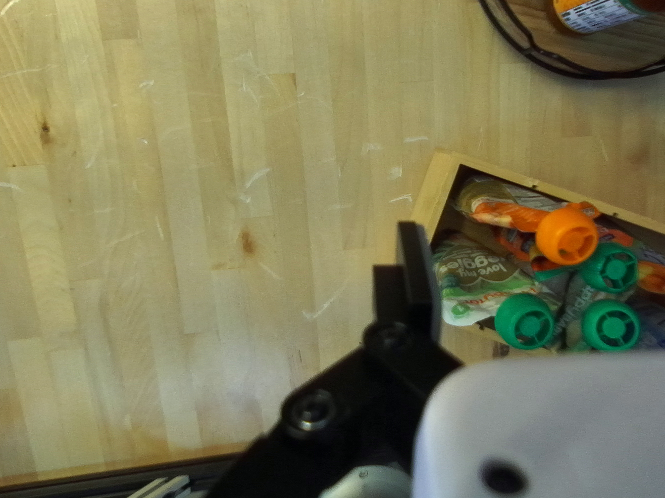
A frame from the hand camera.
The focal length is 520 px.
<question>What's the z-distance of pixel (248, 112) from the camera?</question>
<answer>It's 41 centimetres away.</answer>
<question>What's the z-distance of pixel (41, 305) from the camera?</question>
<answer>It's 44 centimetres away.</answer>
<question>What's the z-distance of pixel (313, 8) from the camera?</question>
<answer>It's 40 centimetres away.</answer>
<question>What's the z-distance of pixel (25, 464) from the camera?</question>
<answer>It's 47 centimetres away.</answer>
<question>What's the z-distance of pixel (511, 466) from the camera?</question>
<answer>It's 7 centimetres away.</answer>
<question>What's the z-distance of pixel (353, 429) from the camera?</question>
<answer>It's 11 centimetres away.</answer>
